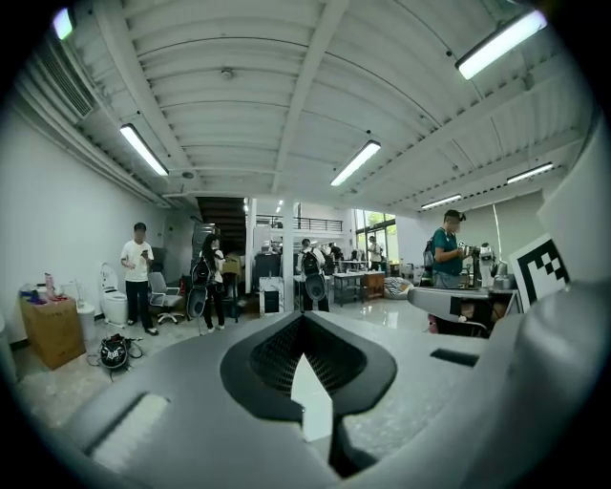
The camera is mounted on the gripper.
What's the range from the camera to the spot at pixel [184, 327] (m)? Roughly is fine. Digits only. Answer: 1.9
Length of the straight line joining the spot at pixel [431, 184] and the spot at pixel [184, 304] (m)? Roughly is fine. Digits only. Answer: 6.1
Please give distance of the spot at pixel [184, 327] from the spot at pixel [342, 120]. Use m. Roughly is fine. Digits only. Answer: 3.9
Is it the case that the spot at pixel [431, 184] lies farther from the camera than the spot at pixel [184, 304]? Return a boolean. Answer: true
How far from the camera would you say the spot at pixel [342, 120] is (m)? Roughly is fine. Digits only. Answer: 1.5
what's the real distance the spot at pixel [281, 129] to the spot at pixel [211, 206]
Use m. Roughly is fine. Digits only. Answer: 2.9
